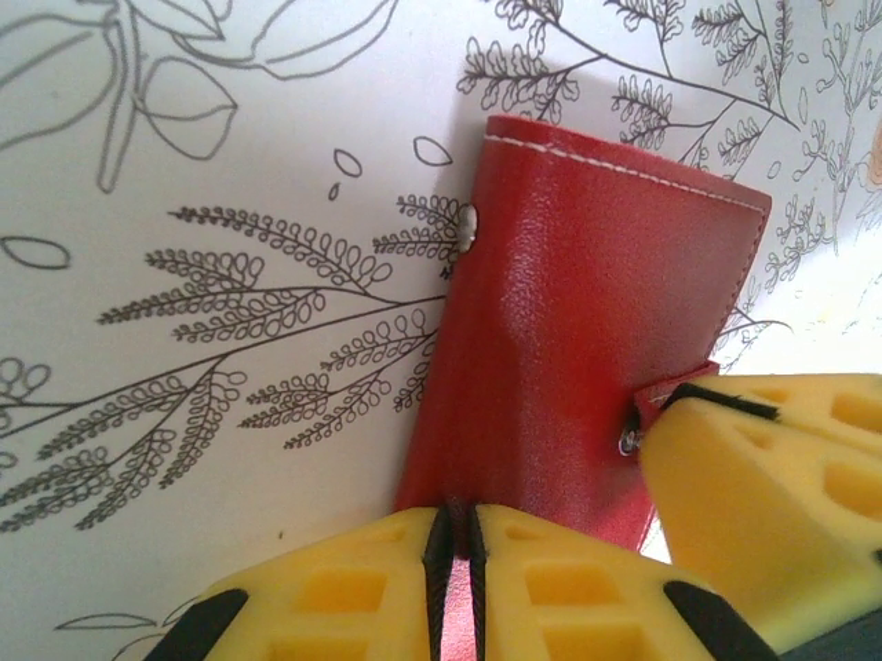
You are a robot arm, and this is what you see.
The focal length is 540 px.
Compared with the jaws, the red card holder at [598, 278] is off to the right.
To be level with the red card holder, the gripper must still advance 13 mm.
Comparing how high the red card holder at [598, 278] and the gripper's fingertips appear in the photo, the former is higher.
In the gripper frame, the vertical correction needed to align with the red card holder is 42 mm up.
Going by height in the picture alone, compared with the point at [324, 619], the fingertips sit higher.
